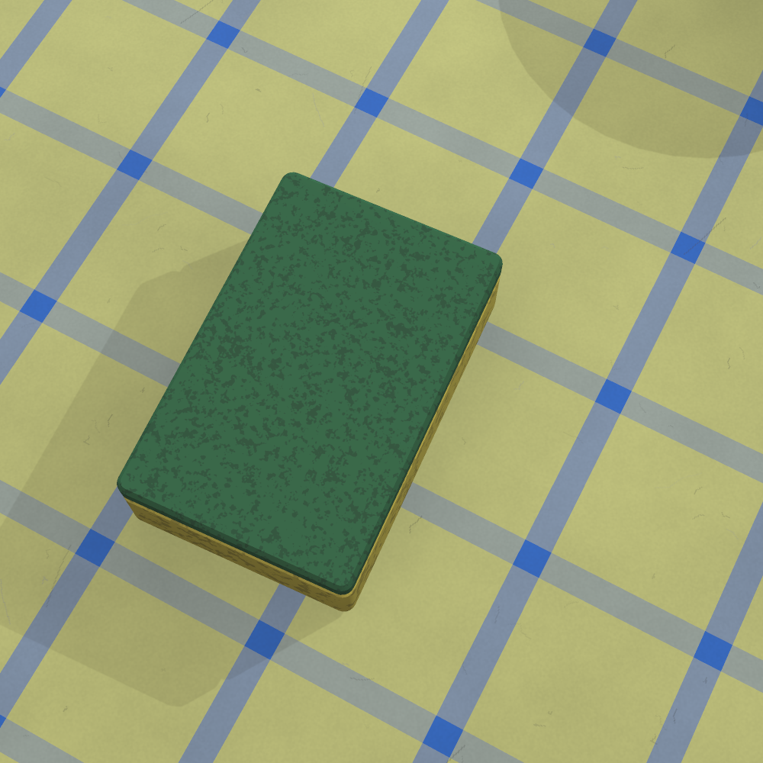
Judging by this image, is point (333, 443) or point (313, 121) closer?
point (333, 443)

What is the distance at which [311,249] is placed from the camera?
328 mm

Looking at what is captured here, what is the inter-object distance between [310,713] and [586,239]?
14.3cm

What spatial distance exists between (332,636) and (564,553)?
0.06 metres

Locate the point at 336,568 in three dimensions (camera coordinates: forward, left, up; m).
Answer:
(0.300, 0.010, -0.042)

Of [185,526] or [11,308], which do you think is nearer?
[185,526]

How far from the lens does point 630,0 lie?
1.266ft

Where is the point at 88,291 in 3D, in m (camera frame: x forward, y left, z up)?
(0.353, 0.077, 0.024)

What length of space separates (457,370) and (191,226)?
0.283ft

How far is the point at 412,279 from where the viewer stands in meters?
0.33

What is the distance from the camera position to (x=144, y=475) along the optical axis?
0.31 m

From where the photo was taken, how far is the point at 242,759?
31.1 centimetres

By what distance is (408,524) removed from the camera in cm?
33.1

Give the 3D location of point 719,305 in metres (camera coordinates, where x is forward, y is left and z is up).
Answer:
(0.352, -0.088, 0.020)

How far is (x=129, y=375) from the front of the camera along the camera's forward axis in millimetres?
345

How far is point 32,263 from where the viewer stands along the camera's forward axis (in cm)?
35.6

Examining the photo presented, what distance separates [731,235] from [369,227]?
10.0 cm

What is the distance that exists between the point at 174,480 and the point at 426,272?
3.09 inches

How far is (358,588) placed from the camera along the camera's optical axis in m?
0.31

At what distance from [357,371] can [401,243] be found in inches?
1.39
